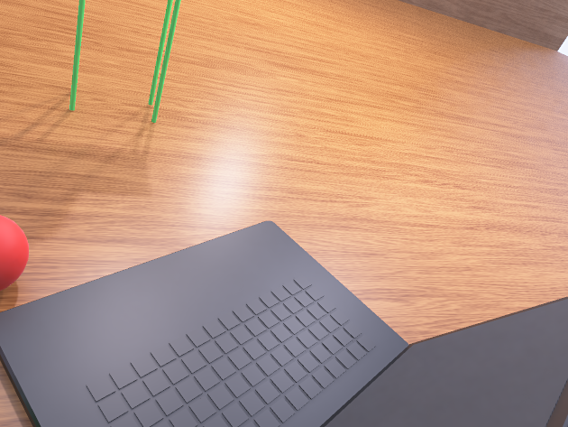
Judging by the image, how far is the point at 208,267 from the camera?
49.3cm

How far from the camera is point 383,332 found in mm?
508

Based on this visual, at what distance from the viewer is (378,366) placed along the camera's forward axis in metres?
0.467

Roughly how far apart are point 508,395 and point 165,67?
1.994 feet

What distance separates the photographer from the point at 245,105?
917 mm

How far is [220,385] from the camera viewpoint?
38.8 cm

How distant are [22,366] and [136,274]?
0.132 metres

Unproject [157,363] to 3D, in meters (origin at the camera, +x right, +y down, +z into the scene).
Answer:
(-0.107, 0.125, 0.382)

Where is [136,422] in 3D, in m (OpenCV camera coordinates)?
(-0.110, 0.155, 0.339)

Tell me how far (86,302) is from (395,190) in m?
0.585

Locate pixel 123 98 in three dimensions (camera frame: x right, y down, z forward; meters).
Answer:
(-0.277, -0.197, 0.762)

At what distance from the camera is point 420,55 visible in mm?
2015

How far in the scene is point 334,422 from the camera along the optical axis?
0.380 meters

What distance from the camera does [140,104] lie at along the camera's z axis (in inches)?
30.20

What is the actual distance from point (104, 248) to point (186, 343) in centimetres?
14.9

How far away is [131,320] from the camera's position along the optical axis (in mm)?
406
